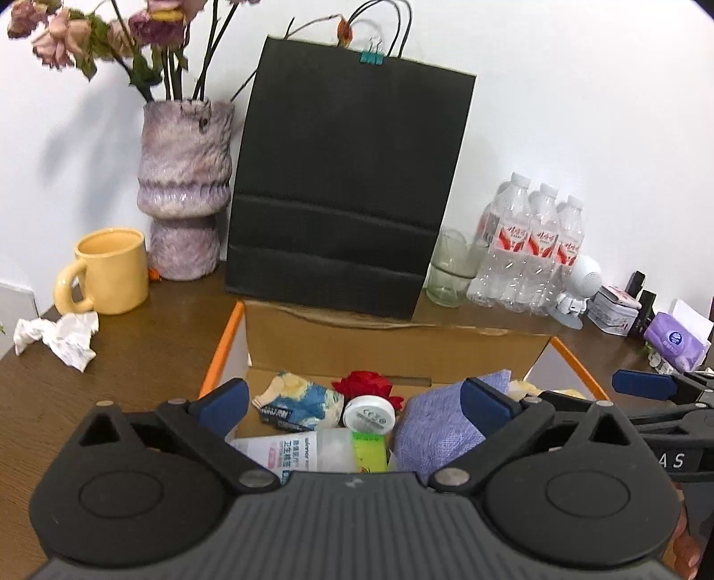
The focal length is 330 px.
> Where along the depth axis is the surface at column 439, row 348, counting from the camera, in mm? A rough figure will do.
about 315 mm
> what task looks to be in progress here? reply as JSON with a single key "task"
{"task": "picking items out of or packing them into an open box"}
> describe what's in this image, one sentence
A black gripper faces an open cardboard box of assorted items on a brown table, with a black paper bag, a vase of flowers, a yellow mug and water bottles behind it.
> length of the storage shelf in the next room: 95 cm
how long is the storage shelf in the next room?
95 cm
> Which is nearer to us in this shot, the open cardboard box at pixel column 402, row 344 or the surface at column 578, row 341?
the open cardboard box at pixel column 402, row 344
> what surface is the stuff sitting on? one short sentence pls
It's sitting on a dark brown wooden tabletop against a white wall.
